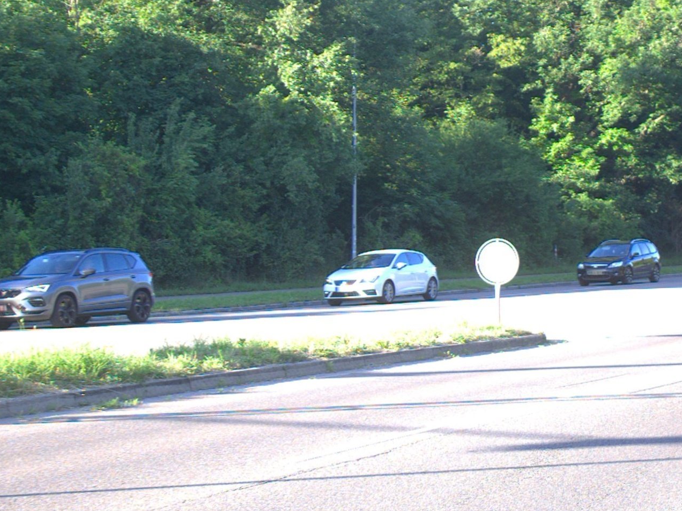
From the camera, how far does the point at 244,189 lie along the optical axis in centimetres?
5793

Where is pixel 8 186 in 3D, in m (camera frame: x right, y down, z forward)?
(-9.39, -1.94, 52.13)

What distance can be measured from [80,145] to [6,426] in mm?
40245

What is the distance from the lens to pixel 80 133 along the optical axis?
54.4 metres

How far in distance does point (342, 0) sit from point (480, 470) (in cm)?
5186

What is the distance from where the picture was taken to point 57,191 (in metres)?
52.0

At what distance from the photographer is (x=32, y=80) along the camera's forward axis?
175 feet

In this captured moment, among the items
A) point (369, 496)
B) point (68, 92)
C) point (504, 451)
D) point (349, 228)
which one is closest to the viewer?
point (369, 496)

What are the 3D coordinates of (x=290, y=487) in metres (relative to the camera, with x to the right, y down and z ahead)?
(-0.31, 1.42, 11.31)

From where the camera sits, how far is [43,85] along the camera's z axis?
176 feet

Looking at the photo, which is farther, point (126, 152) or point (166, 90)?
point (166, 90)

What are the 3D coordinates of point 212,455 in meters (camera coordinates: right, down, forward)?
(-0.90, 1.39, 12.91)

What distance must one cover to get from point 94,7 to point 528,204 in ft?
73.9

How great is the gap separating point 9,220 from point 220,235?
25.0 ft

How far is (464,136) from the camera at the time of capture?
2894 inches

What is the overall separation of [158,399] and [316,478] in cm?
555

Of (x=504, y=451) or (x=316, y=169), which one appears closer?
(x=504, y=451)

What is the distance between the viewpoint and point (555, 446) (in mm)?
13605

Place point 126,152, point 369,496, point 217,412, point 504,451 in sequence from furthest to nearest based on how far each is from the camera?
point 126,152, point 217,412, point 504,451, point 369,496

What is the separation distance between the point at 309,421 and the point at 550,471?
3345 millimetres

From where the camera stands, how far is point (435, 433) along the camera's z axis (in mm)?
14303

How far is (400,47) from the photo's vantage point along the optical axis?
2570 inches

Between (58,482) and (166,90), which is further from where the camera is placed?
(166,90)
